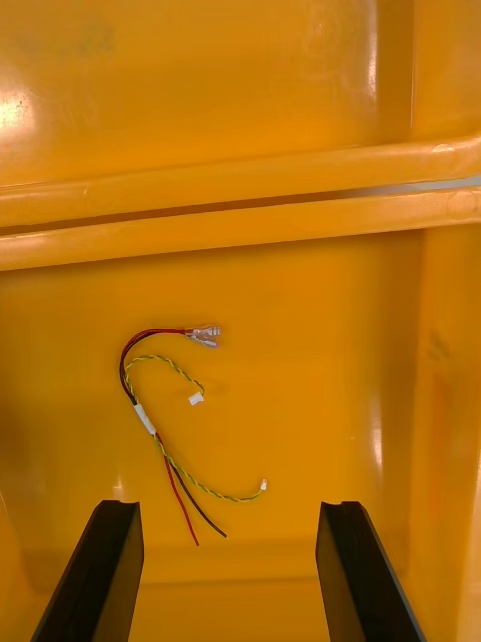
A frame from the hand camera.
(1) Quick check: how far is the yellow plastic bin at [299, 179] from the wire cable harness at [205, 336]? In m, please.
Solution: 0.119
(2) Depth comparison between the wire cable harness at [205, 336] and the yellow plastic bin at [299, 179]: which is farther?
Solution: wire cable harness
